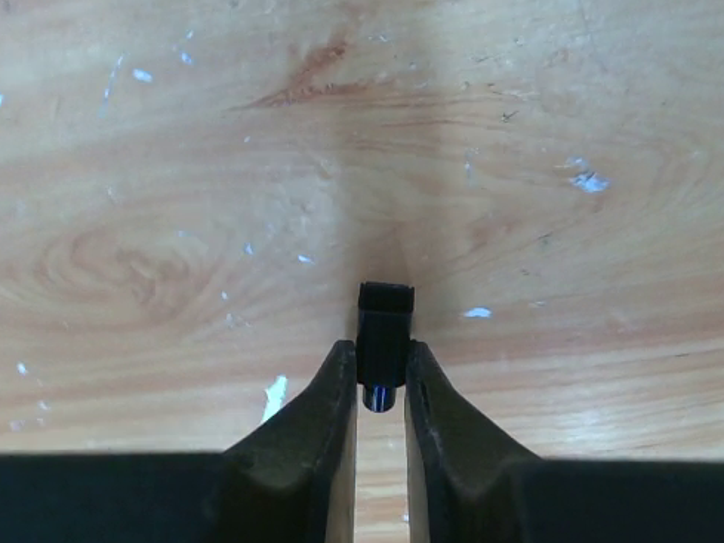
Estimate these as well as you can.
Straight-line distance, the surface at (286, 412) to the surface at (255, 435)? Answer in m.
0.010m.
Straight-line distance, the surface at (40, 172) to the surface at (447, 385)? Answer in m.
0.107m.
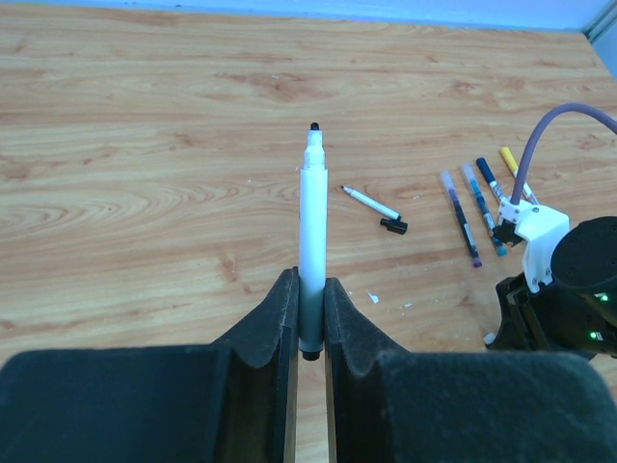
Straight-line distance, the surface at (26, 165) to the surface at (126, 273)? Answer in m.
0.176m.
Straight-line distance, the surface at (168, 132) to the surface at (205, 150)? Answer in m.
0.053m.
